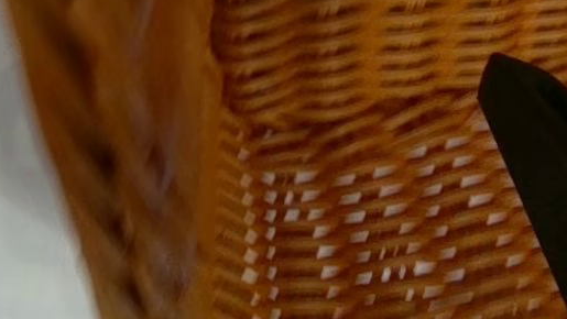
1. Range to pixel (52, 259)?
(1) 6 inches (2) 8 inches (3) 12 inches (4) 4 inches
2
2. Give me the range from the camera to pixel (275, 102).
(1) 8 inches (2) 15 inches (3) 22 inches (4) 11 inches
1
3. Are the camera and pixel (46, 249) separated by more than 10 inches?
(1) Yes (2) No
2
